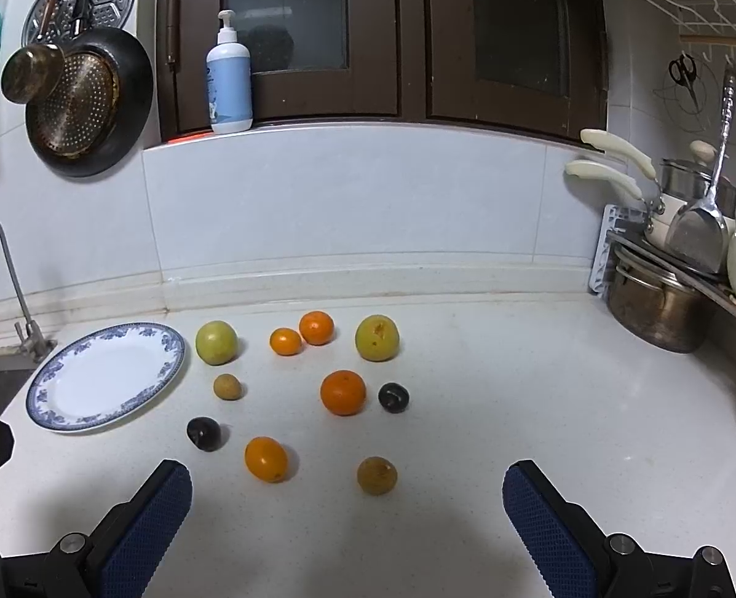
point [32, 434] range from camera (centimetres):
26.6
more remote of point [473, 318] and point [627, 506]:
point [473, 318]
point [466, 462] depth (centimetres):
27.9
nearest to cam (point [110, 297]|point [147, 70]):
point [147, 70]
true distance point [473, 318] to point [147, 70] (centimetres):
55.8
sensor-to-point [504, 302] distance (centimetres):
55.5
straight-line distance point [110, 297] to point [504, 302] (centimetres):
61.4
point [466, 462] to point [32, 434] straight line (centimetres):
44.1
